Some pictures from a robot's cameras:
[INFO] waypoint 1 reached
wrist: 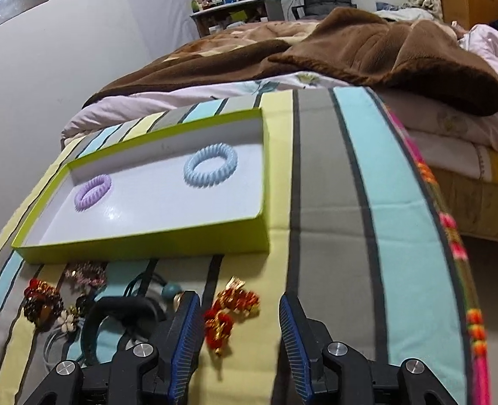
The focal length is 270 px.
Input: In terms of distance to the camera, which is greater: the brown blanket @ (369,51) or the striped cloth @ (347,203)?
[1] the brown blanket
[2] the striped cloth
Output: 1
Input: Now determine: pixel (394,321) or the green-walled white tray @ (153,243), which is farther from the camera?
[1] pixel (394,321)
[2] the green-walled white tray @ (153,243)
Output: 2
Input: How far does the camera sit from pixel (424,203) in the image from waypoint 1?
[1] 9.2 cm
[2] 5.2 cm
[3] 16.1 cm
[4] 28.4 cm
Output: 3
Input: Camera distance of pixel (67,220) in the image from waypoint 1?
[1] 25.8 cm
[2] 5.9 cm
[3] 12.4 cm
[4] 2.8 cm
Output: 1
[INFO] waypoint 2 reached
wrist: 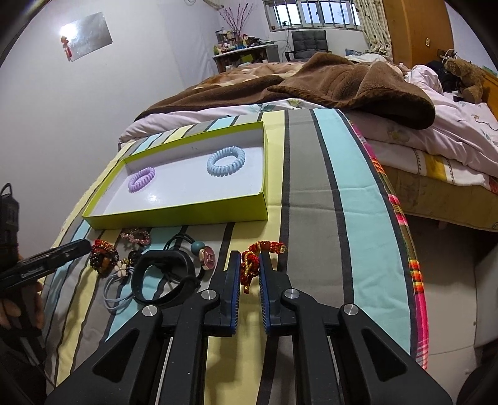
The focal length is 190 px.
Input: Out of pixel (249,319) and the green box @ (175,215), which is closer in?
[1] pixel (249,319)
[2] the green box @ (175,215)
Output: 1
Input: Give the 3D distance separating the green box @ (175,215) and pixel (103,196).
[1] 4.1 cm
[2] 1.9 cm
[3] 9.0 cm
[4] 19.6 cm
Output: 4
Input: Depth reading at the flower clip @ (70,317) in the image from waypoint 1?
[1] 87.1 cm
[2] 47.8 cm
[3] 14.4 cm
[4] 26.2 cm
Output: 3
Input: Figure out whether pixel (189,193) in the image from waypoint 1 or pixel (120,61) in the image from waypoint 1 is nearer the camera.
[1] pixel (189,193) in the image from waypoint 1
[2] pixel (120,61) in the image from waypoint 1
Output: 1
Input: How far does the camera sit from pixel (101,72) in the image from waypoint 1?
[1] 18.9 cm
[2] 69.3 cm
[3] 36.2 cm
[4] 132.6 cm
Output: 4
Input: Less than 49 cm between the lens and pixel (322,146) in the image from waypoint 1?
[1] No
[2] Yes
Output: 2
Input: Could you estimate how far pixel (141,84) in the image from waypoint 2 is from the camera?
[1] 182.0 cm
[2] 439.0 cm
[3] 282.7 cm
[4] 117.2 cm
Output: 4
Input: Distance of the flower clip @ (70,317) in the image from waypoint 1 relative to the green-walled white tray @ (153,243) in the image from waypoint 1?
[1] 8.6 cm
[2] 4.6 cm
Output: 1
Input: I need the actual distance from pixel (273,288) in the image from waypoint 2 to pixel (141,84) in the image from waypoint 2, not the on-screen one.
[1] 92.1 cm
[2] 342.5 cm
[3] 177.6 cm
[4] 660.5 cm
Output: 3
